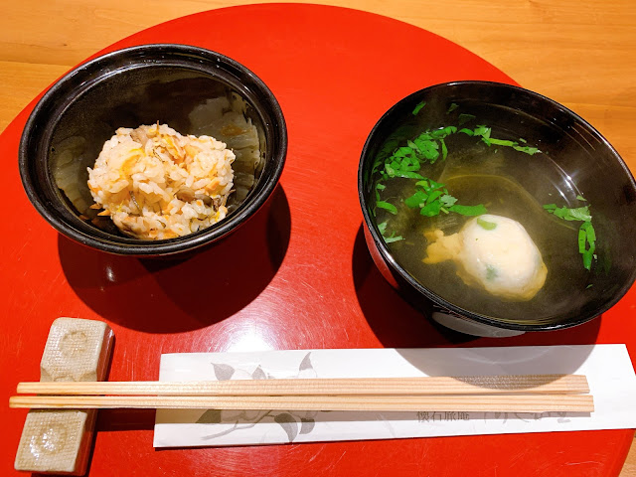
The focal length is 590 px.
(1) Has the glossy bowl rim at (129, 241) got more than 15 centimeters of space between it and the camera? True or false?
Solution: true
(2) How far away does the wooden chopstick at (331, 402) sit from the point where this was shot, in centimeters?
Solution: 24.1 centimeters
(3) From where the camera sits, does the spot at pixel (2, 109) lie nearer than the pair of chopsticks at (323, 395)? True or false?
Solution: false
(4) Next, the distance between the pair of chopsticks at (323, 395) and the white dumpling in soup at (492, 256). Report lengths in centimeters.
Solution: 9.6 centimeters
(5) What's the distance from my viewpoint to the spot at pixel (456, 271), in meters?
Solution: 0.265 meters
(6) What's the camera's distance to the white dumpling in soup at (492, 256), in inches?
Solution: 10.3 inches
